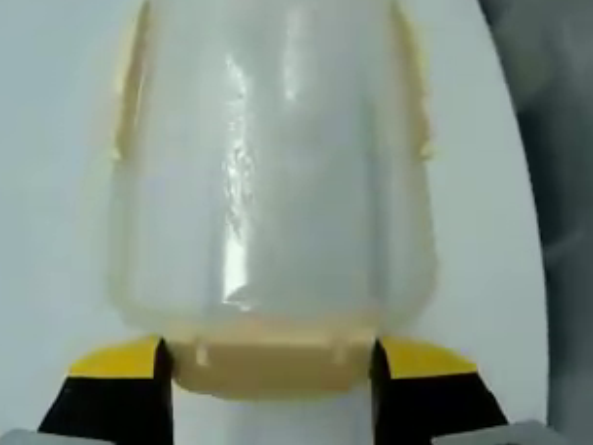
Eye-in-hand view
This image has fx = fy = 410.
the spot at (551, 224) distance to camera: 28.4 cm
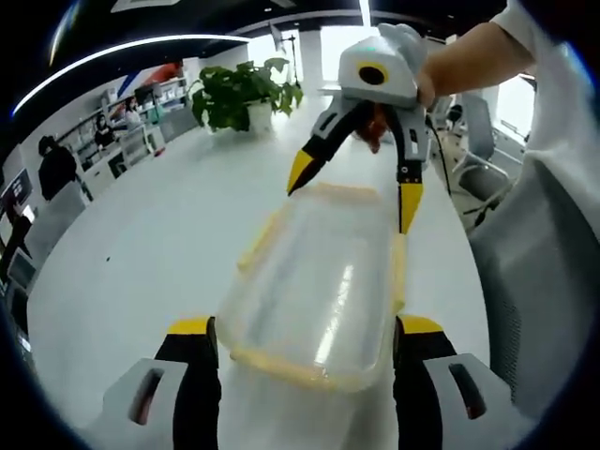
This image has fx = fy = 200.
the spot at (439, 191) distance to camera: 31.8 cm
